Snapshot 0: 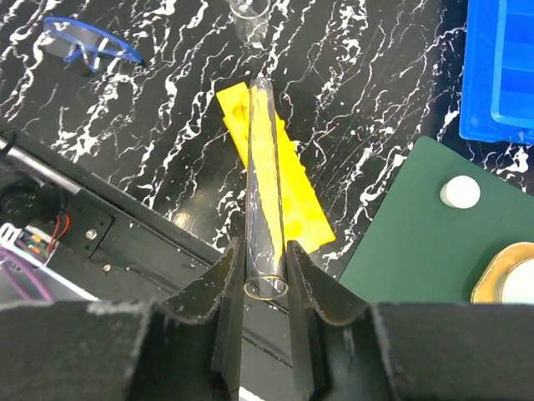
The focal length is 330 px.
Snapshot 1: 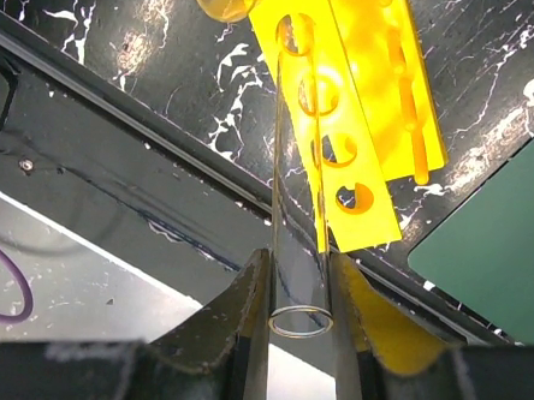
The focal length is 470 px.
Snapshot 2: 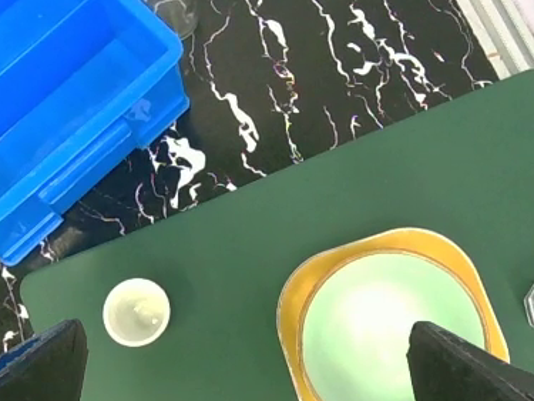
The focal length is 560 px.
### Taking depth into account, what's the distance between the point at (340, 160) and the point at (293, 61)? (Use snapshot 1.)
Roughly 7.2 cm in a straight line.

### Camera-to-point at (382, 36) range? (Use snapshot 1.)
Somewhere near 28.0 cm.

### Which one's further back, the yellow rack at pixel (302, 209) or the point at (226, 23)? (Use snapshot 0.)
Probably the point at (226, 23).

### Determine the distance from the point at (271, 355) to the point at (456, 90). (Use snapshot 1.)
Around 27.4 cm.

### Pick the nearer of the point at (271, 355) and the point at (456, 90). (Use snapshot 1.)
I'd say the point at (271, 355).

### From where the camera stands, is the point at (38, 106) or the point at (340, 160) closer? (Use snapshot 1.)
That's the point at (340, 160).

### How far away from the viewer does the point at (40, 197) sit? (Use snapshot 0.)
The camera is 40.1 cm from the point at (40, 197).

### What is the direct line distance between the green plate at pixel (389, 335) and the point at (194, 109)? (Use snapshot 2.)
Straight line: 23.4 cm.

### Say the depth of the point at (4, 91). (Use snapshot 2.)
Looks like 40.9 cm.

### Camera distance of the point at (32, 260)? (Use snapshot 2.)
Its depth is about 41.8 cm.

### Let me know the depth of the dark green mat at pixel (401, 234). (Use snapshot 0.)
That's 48.1 cm.

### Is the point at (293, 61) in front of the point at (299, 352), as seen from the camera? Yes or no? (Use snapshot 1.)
Yes

